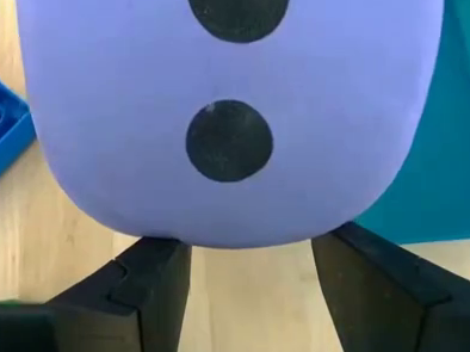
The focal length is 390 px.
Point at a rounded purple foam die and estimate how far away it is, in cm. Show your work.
Pixel: (230, 56)
Edge pixels: (29, 94), (426, 94)
Size in pixels = 426 - 29 = 397 px
Physical size ≈ 7.5 cm
Depth = focal length · physical size / size in pixels = 390 · 7.5 / 397 = 7.4 cm
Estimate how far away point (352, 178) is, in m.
0.077
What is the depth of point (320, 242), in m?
0.096
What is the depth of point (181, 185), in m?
0.078
